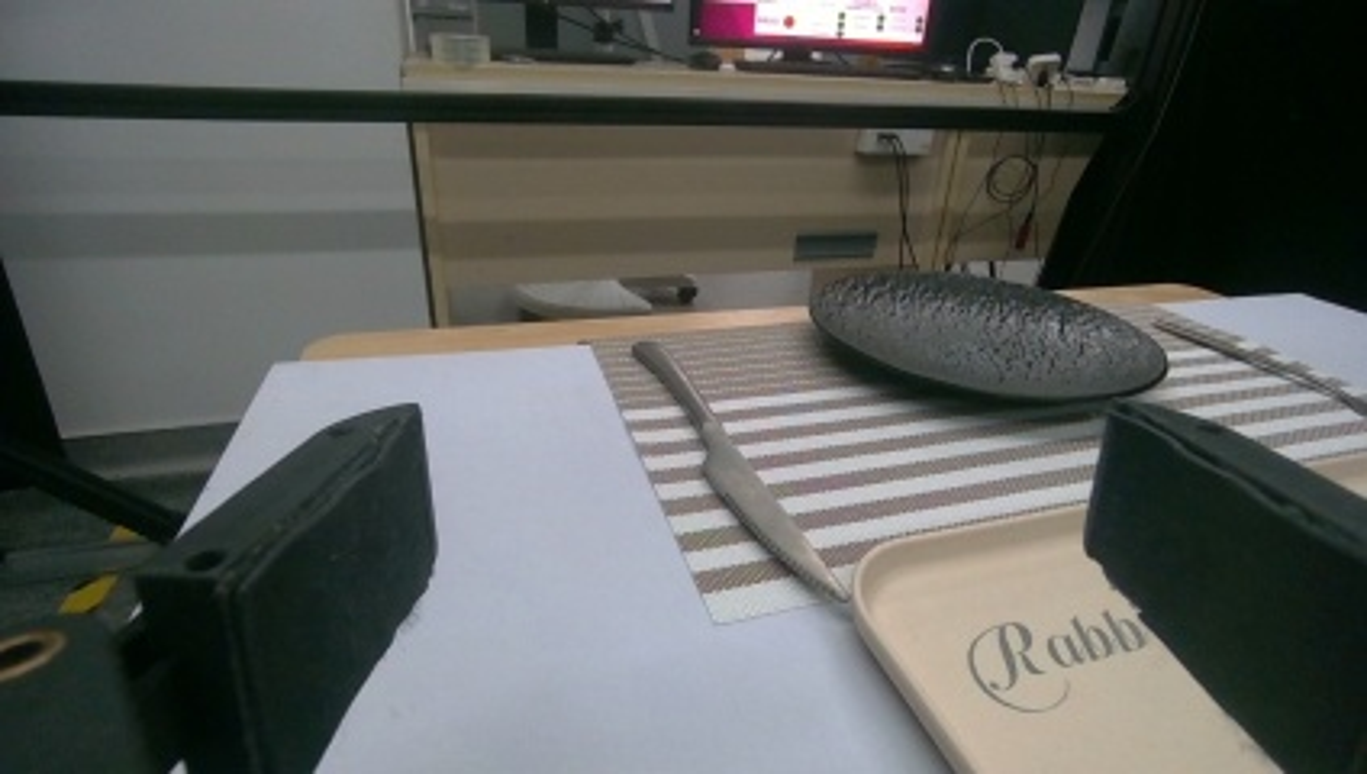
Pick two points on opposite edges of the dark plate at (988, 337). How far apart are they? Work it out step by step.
Physical span ≈ 20.0 cm
Edge pixels: (810, 305), (1165, 369)
Span in the image = sqrt((1165 - 810)^2 + (369 - 305)^2) = 361 px
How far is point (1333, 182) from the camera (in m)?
1.036
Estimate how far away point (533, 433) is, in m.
0.333
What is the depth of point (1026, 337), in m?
0.453
